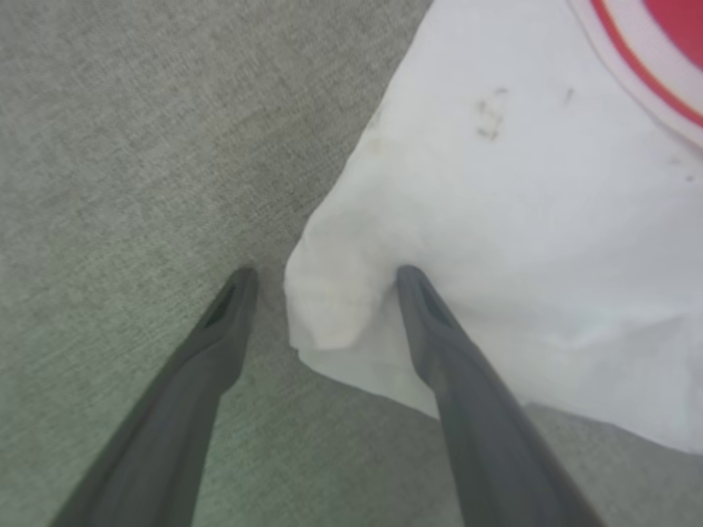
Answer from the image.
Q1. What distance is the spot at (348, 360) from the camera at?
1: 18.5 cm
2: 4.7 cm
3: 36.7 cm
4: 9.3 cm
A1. 4

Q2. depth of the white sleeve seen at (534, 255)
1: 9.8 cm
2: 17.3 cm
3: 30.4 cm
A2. 1

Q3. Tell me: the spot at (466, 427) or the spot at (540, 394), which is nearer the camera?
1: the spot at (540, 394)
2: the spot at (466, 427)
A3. 2

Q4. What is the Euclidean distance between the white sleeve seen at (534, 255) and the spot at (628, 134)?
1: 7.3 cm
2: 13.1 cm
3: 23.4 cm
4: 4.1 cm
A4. 4

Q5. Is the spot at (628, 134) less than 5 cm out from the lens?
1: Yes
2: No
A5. 2

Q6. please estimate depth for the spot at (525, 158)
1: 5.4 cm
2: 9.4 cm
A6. 2

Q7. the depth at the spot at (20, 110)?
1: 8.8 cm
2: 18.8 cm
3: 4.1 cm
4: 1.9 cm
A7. 1

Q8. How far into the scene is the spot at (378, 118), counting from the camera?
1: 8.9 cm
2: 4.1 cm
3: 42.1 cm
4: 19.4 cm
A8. 1

